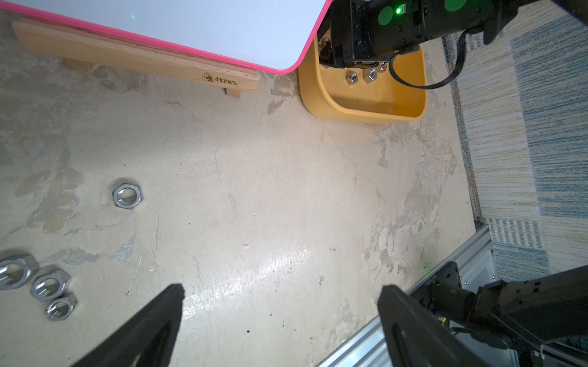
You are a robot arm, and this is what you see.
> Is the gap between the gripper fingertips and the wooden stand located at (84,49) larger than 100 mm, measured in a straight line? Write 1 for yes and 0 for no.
1
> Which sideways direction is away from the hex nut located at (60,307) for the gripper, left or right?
right
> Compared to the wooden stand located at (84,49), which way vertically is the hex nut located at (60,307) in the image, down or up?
down
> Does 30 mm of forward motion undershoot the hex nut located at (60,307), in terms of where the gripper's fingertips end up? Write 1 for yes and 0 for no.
1
